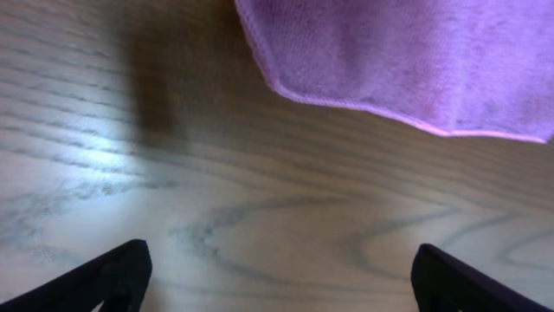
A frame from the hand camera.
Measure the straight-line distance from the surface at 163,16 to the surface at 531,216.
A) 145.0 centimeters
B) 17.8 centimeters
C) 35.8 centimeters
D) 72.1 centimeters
C)
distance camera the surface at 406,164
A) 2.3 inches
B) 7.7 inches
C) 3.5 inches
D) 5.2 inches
B)
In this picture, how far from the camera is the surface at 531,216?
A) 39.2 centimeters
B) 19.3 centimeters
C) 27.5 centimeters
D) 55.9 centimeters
C)
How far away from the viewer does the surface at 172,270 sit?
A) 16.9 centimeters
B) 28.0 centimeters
A)
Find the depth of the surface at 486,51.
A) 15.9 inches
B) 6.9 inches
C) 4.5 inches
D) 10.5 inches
B)
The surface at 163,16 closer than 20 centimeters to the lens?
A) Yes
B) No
A)
